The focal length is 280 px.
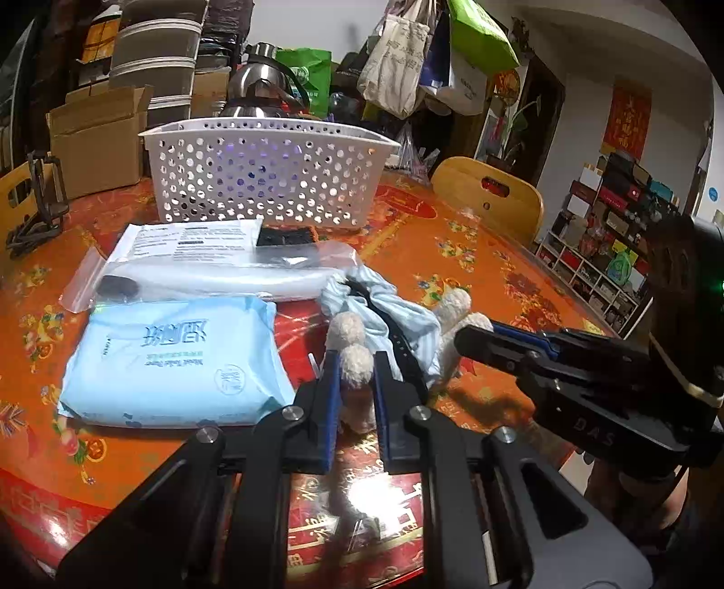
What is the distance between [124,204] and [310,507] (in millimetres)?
479

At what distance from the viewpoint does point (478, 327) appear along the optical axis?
0.145 m

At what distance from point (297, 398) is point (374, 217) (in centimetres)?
35.9

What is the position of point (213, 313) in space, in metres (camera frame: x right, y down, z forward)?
(-0.086, 0.016, 0.153)

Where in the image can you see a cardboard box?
(95,141)

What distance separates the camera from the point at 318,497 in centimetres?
11.2

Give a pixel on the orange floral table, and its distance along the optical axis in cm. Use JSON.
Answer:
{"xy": [453, 254], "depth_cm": 36.9}

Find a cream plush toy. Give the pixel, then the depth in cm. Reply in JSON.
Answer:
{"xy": [398, 313], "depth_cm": 16.5}

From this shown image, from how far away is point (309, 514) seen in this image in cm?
10.3

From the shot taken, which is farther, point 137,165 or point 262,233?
point 137,165

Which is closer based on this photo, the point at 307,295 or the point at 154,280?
the point at 154,280

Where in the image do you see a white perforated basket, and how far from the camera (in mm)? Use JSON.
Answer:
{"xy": [272, 181], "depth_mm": 272}

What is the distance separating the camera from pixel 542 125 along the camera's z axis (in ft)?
6.941

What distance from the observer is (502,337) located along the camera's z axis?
5.27 inches

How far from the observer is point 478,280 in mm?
324

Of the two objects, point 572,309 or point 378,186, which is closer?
point 572,309

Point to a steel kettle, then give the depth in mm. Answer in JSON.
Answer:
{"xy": [263, 86], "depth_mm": 410}

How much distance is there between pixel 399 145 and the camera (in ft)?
0.925

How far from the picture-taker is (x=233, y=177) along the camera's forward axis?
0.256 m

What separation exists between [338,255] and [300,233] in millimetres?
57

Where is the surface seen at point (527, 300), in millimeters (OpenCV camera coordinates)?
(225, 18, 312)

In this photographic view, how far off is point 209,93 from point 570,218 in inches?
117.28
